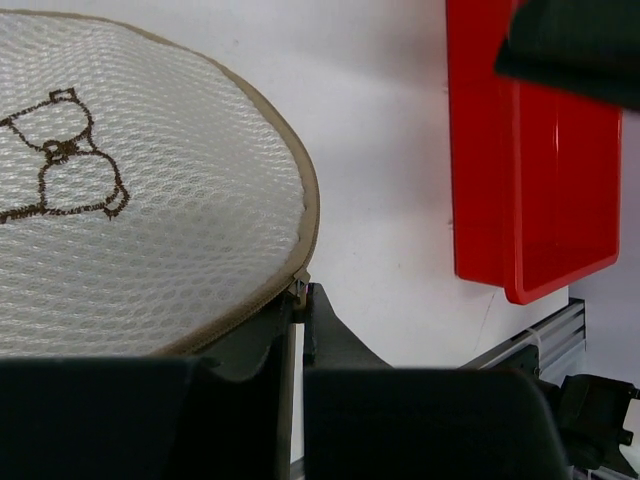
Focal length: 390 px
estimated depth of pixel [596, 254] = 518 millimetres
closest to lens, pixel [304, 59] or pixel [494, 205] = pixel [304, 59]
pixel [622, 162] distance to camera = 588 millimetres
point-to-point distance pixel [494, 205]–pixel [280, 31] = 248 millimetres
